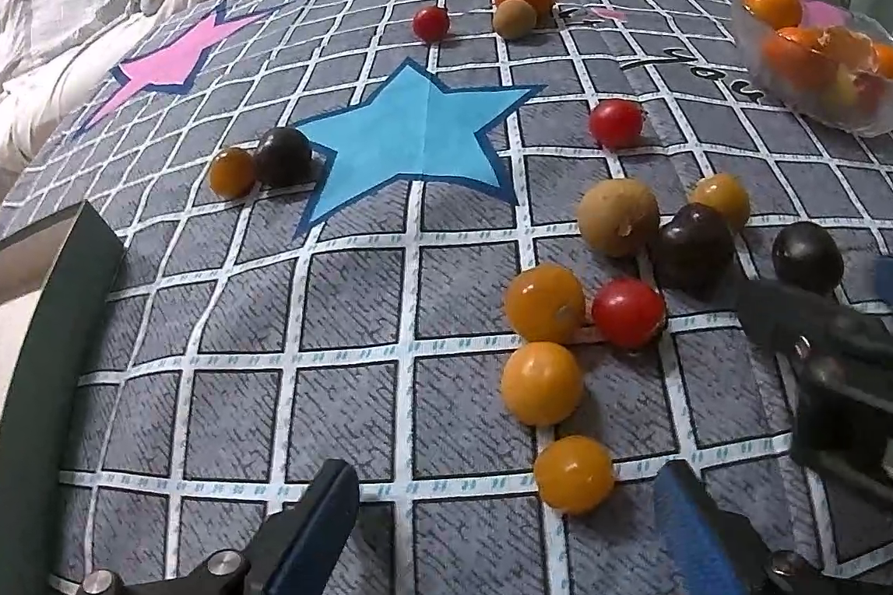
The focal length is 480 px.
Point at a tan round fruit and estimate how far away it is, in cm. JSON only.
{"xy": [619, 212], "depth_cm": 14.2}
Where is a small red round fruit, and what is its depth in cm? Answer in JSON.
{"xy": [627, 310], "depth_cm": 13.1}
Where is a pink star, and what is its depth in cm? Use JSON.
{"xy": [174, 64], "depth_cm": 29.7}
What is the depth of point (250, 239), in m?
0.174
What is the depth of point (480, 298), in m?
0.152
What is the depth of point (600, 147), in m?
0.190
